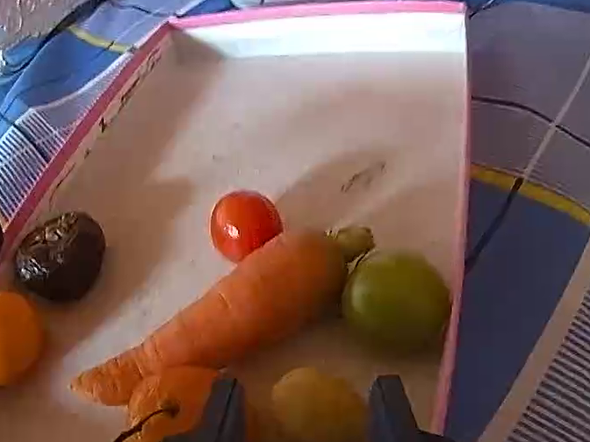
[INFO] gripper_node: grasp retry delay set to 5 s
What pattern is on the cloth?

The cloth has a pattern of stripes and checks.

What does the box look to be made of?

Cardboard or stiff paper

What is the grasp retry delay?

The grasp retry delay is 5 s.

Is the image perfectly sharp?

No, the image is a bit soft and blurry in places.

Ignore everything else; how wide is the green fruit at <394, 302>? Use centimetres.

3.3

